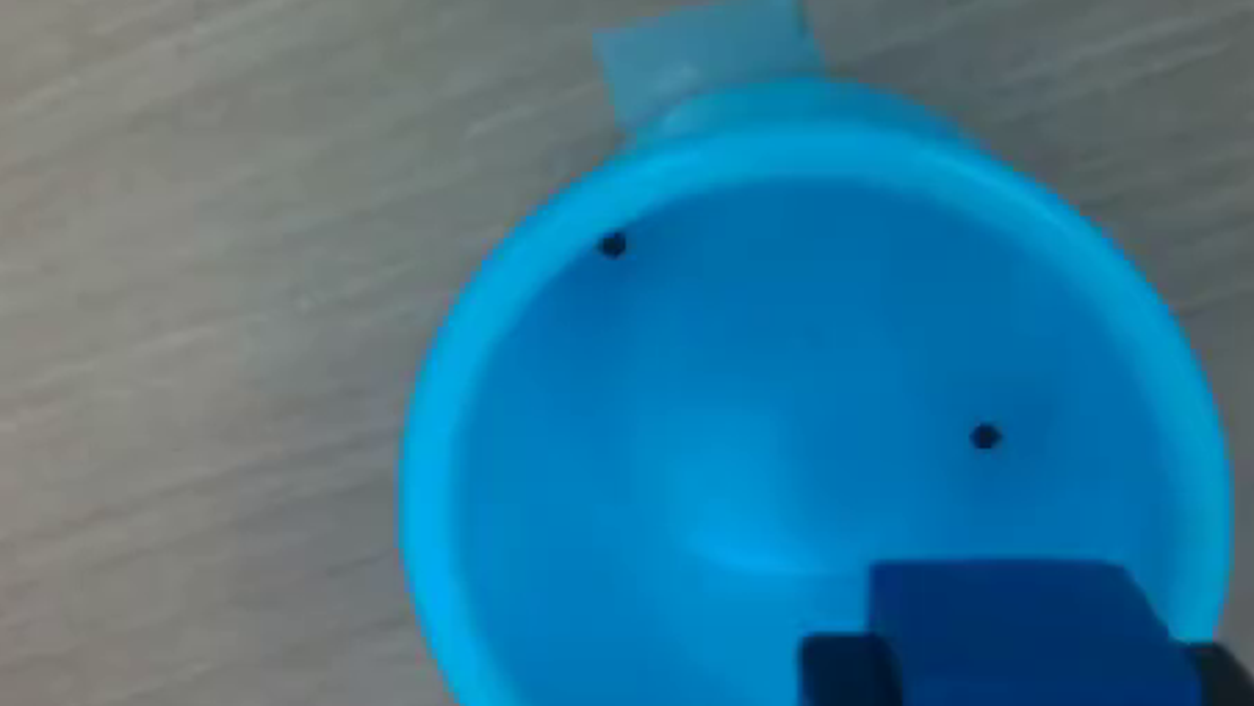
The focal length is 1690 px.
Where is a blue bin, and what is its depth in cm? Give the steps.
Pixel: (460, 441)
Edge pixels: (412, 579), (1148, 288)
Apparent size = sqrt((1148 - 412)^2 + (579 - 288)^2) = 791 px
True size: about 9.7 cm
Depth = focal length * true size / apparent size = 1690 * 9.7 / 791 = 20.7 cm
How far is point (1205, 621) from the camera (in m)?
0.203
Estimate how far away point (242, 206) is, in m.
0.277
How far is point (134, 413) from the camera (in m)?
0.287
